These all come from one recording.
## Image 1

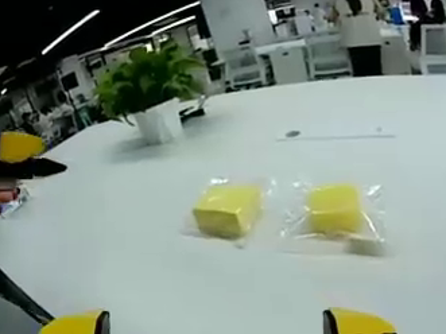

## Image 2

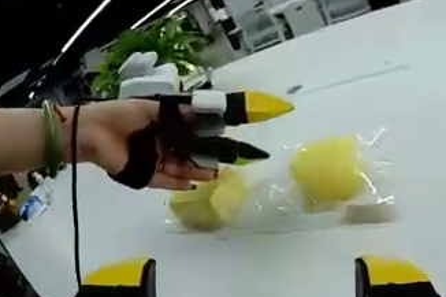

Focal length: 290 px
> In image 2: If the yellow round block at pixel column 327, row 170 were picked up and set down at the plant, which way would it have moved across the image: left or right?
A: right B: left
B: left
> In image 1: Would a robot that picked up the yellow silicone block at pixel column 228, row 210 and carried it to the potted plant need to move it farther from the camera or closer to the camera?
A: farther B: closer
A: farther
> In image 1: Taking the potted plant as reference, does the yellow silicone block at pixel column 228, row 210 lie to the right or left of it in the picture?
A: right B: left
A: right
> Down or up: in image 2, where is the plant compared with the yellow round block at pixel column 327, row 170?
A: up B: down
A: up
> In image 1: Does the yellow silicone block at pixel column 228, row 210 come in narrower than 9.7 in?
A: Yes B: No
A: Yes
